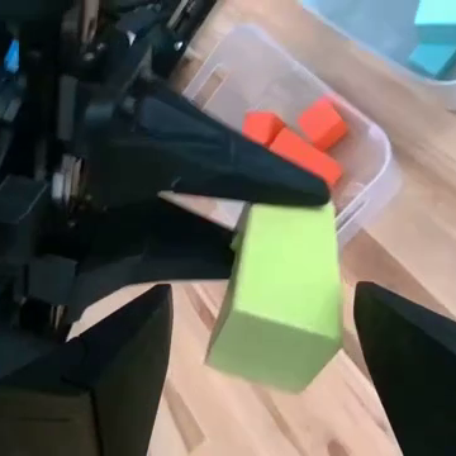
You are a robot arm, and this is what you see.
need distance the cyan block located at (454, 20) to the green block located at (276, 340) Answer: 29.5 cm
How long is the green block located at (276, 340)? Answer: 5.8 cm
Which is the more faraway one, the cyan block located at (454, 20) or the red-orange rectangular block located at (290, 146)? Answer: the red-orange rectangular block
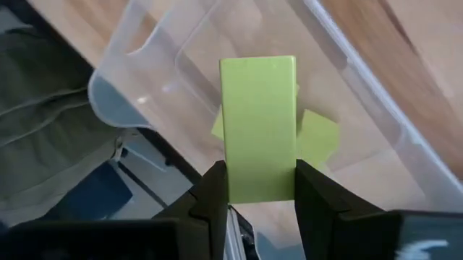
How long is the yellow-green block located at (257, 79)? Answer: 5.9 cm
